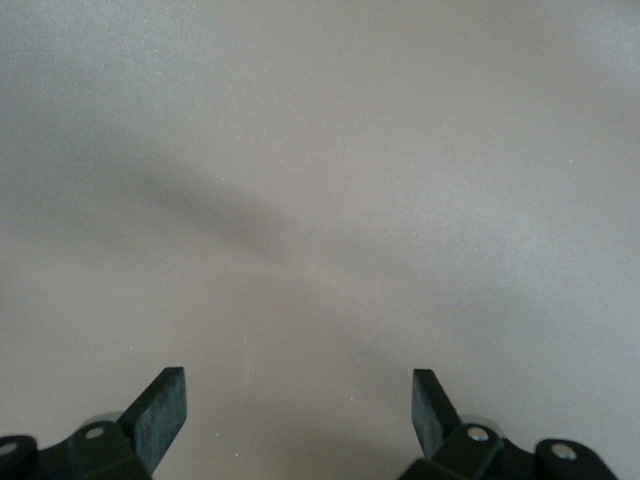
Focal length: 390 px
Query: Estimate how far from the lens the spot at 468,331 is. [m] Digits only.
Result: 0.313
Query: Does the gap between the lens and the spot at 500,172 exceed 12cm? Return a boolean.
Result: True
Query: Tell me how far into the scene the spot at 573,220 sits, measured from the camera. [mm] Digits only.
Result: 295
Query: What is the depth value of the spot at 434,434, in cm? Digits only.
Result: 12.0
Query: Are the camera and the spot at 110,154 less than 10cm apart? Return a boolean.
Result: False
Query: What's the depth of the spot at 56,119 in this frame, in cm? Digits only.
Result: 25.8
